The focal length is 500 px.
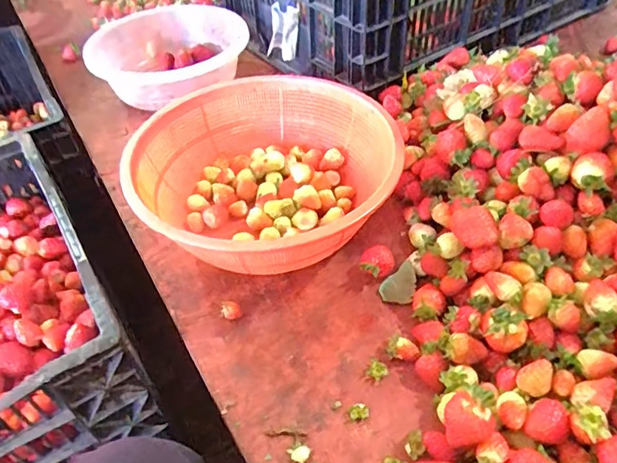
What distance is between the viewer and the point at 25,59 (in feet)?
3.156

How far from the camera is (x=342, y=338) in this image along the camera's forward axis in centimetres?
47.0

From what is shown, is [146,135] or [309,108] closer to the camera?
[146,135]

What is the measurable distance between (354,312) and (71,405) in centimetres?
27.3

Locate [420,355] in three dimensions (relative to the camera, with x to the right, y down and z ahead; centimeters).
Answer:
(9.7, 10.8, 43.7)

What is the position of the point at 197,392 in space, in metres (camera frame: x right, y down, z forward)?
(-0.198, 0.287, 0.880)

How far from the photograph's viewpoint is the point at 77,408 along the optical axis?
0.439 metres

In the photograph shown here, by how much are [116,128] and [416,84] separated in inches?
18.28

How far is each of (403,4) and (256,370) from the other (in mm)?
478

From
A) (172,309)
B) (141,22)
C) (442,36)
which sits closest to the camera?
(172,309)

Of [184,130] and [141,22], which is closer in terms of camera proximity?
[184,130]

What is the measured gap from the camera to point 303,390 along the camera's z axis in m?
0.435

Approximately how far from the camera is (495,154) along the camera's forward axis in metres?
0.514

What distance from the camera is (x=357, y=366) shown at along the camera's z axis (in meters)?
0.450

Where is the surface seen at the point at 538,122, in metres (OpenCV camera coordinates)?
(0.231, -0.110, 0.513)

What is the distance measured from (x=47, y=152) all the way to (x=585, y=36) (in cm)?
94.4

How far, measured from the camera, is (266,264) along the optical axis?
1.530ft

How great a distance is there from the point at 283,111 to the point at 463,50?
0.926 ft

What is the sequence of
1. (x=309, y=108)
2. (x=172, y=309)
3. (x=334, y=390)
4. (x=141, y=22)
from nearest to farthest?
(x=334, y=390), (x=172, y=309), (x=309, y=108), (x=141, y=22)

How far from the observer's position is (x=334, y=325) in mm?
484

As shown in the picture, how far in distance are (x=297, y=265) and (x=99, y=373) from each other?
0.210m

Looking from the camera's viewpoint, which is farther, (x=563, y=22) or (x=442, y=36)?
(x=563, y=22)

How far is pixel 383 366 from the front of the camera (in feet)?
1.458
